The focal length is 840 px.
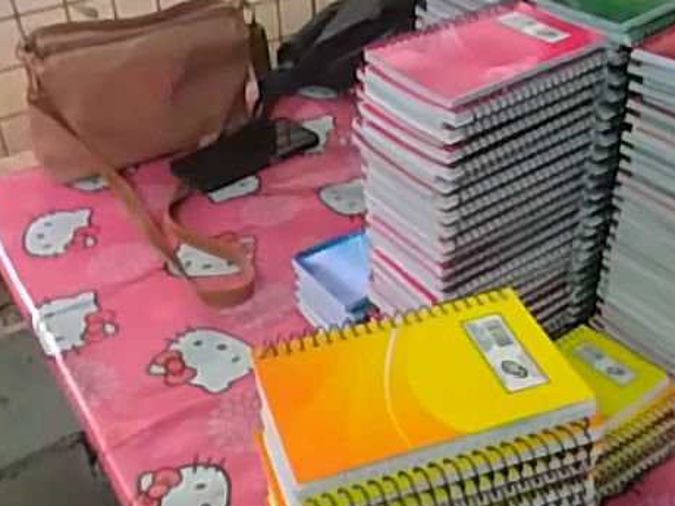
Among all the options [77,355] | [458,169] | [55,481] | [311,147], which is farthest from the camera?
[55,481]

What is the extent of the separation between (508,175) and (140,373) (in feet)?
1.18

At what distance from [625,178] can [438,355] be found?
25.4 centimetres

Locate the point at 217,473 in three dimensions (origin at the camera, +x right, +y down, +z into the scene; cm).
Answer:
(-8.7, 16.0, 61.8)

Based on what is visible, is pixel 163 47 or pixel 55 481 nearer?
pixel 163 47

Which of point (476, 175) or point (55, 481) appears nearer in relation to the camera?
point (476, 175)

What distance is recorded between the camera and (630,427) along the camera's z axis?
0.56 m

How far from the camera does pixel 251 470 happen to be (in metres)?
0.61

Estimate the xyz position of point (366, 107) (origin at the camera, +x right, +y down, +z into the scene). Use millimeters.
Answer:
(18, -89, 521)

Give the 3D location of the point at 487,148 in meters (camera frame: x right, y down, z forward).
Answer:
(0.088, -0.061, 0.490)

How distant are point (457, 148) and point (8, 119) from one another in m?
0.70

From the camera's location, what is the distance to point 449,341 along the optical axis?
389 millimetres

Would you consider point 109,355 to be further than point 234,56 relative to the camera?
No

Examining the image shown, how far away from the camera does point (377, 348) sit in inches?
15.27

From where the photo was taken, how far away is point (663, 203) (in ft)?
1.78

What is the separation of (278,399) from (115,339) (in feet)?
1.36

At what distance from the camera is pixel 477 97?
0.47 m

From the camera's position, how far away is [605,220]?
0.62 metres

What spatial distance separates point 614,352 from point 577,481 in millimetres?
265

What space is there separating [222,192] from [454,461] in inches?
24.97

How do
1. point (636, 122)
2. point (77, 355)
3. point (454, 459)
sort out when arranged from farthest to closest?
point (77, 355) > point (636, 122) > point (454, 459)

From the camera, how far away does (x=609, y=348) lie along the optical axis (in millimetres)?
612

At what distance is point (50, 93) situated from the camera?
0.88 m
